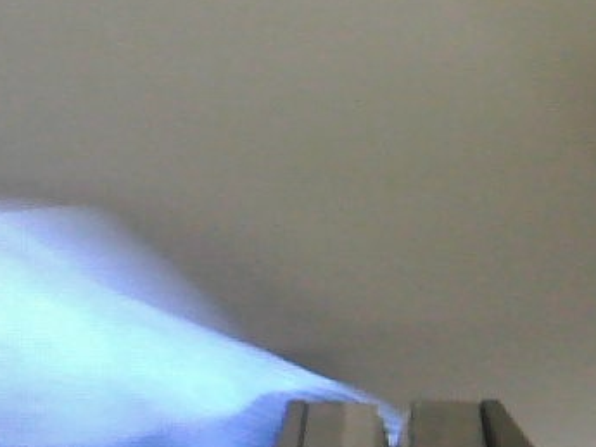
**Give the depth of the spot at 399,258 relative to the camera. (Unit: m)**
0.18

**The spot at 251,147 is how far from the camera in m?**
0.19

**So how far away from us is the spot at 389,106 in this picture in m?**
0.20

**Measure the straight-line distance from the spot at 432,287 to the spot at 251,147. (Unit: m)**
0.05

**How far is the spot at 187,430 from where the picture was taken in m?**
0.18

